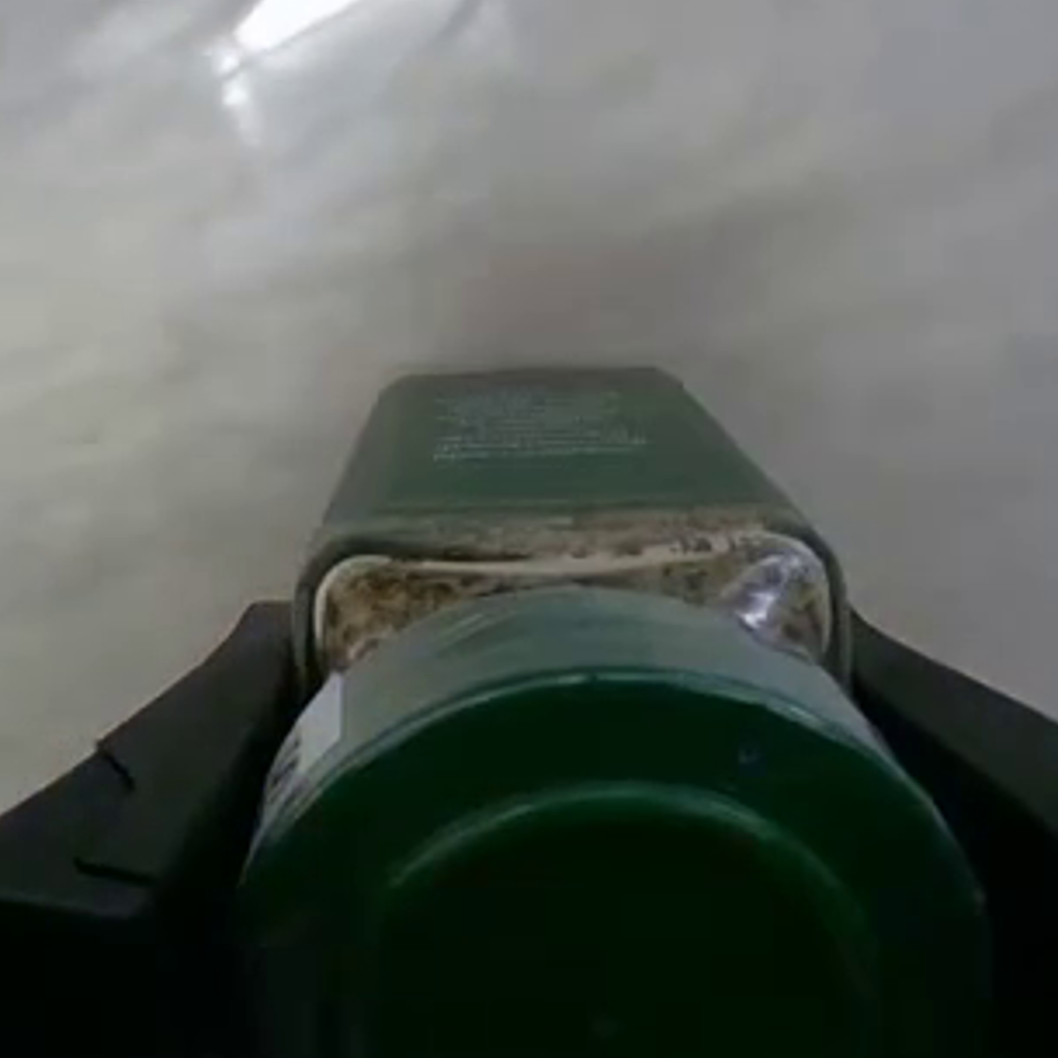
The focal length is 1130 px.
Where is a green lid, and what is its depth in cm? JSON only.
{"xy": [608, 872], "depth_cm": 6.5}
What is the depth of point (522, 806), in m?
0.07
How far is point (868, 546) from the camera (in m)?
0.19
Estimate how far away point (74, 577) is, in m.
0.18
